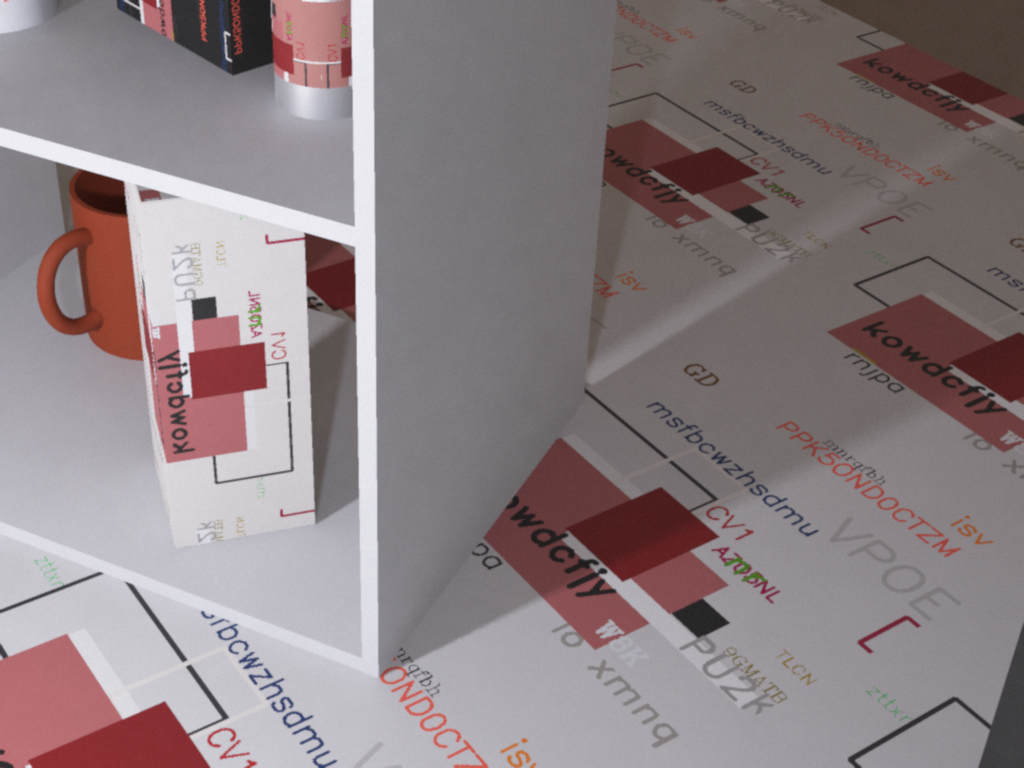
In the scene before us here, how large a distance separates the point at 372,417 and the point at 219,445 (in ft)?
0.469

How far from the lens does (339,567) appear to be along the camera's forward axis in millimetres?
811

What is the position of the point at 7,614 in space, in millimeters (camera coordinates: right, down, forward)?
(-246, 112, 786)

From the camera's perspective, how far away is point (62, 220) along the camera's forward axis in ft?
3.463

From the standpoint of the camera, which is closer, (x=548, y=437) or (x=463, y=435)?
(x=463, y=435)

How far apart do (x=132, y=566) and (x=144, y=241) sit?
0.182 m

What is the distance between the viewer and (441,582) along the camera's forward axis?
0.806 m

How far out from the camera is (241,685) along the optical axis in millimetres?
755

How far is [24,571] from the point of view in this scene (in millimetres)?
811

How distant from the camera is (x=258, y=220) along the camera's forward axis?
0.724 meters

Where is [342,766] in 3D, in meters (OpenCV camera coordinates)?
(-0.075, 0.170, 0.718)

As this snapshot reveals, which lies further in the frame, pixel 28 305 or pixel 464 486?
pixel 28 305

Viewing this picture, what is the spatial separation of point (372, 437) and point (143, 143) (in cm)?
15.5

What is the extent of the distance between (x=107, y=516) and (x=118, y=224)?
6.65 inches

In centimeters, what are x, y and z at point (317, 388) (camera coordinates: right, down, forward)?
(-11.3, 0.3, 93.4)

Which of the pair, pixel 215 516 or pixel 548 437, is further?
pixel 548 437

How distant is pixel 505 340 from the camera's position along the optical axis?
0.793 m

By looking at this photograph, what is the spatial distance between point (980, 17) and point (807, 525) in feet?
8.325

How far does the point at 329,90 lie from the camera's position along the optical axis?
2.263 ft

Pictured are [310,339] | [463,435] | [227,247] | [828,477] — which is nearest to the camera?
[227,247]

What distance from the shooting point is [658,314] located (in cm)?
103.0

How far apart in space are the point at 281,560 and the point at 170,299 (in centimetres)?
15.6

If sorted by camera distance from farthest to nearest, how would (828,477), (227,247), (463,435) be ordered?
1. (828,477)
2. (463,435)
3. (227,247)
